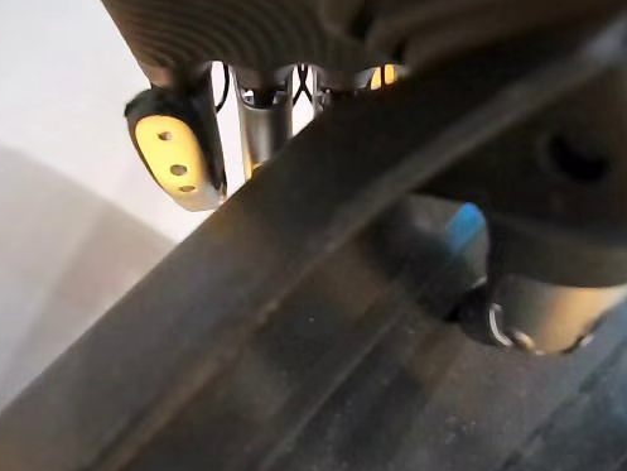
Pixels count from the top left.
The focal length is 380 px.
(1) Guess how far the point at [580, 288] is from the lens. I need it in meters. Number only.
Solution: 0.066
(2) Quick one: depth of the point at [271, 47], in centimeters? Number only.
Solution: 7.4
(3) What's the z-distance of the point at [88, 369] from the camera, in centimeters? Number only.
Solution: 6.1
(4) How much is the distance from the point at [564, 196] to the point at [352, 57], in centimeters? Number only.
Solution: 4.5
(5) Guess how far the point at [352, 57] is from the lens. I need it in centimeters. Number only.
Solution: 7.5
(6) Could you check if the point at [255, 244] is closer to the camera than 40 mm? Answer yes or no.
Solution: No
